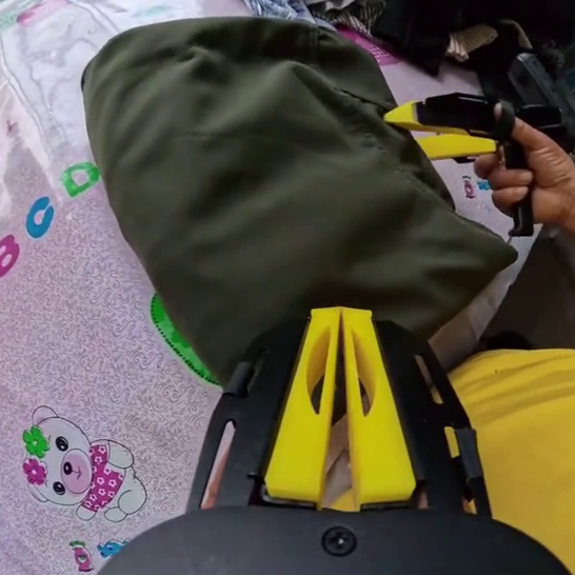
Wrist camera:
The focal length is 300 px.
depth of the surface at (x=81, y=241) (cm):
29.5
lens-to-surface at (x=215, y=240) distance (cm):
21.9
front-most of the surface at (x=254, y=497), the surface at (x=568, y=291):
surface at (x=254, y=497)
